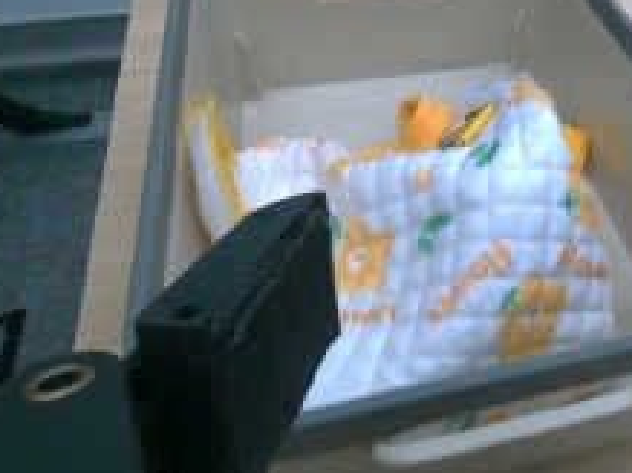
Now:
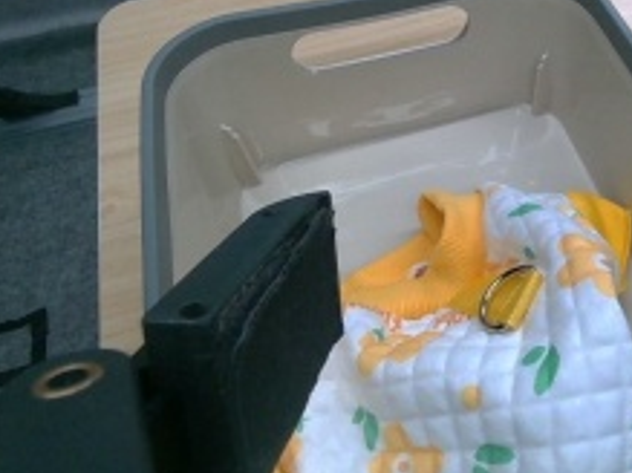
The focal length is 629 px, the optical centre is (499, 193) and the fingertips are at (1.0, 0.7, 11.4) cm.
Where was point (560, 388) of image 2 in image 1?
[497, 163]
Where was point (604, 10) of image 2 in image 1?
out of view
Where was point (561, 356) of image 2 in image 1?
[502, 144]
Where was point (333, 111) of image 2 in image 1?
[333, 42]
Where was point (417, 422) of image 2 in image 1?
[374, 212]
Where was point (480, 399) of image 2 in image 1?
[429, 180]
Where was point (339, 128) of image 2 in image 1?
[336, 59]
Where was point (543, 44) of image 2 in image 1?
[522, 3]
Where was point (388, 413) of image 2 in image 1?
[350, 210]
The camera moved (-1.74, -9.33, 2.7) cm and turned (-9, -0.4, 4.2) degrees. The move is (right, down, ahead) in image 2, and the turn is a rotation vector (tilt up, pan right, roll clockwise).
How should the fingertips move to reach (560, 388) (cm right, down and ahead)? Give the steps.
Same point in image 1: (497, 163)
Lens distortion: small
Without the rotation = (497, 163) rotated by (9, 0.4, -4.2) degrees = (495, 63)
Shift in y = 63 − 388 = -325 px
Pixels from centre = 63 − 193 = -130 px
Depth = (focal length × move down − pixels from centre × move ahead) ÷ shift = (629 × (-9.33) − (-130) × 2.7) ÷ (-325) = (-5868.57 − (-351)) ÷ (-325) = -5517.57 ÷ (-325) = 17.0 cm
Right of the camera = (x − centre x) × depth ÷ focal length = (560 − 499) × 17.0 ÷ 629 = 1.6 cm
Down from the camera = (y − centre y) × depth ÷ focal length = (388 − 193) × 17.0 ÷ 629 = 5.3 cm
From the fingertips = (right, down, depth) − fingertips = (1.6, 5.3, 17.0) − (1.0, 0.7, 11.4) = (0.6, 4.6, 5.6) cm
Between the fingers? no
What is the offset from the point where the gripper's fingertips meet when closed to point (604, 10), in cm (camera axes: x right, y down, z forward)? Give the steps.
Same point in image 1: out of view, so can't triangulate
Estimated depth ≈ 27.5 cm
Right of the camera = (x − centre x) × depth ÷ focal length = (604 − 499) × 27.5 ÷ 629 = 4.6 cm
Down from the camera = (y − centre y) × depth ÷ focal length = (10 − 193) × 27.5 ÷ 629 = -8.0 cm
From the fingertips = (right, down, depth) − fingertips = (4.6, -8.0, 27.5) − (1.0, 0.7, 11.4) = (3.6, -8.7, 16.1) cm
Between the fingers? no
